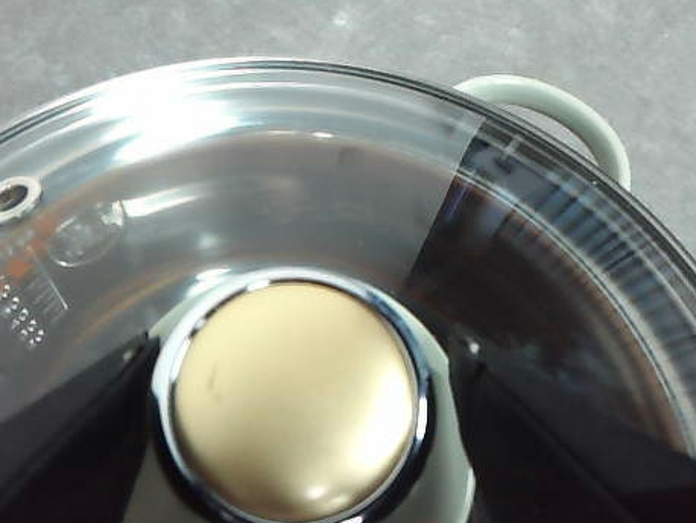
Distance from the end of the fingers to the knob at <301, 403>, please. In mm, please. 19 millimeters
